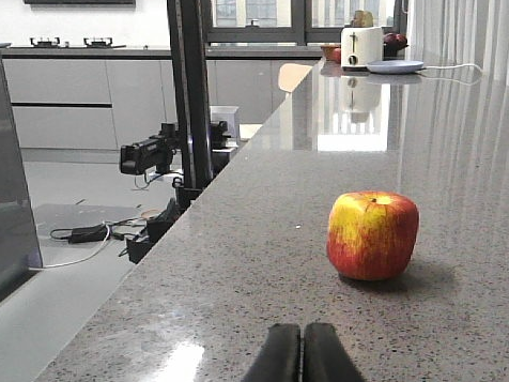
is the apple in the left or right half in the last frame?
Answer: right
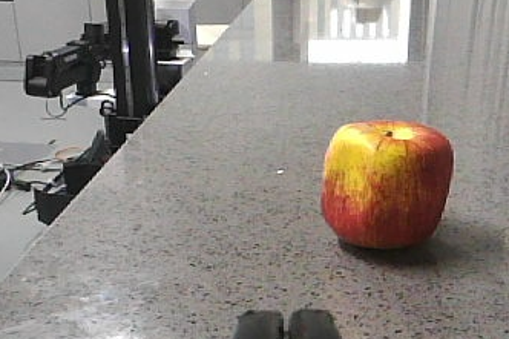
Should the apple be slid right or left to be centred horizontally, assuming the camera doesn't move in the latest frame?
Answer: left
